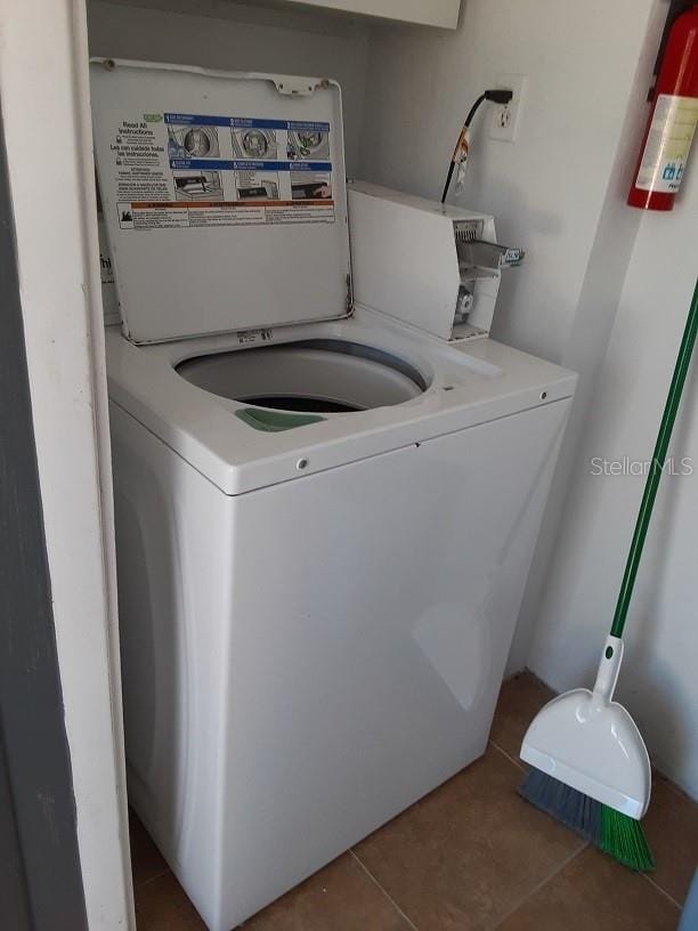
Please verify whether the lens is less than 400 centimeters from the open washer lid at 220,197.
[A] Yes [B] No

[A] Yes

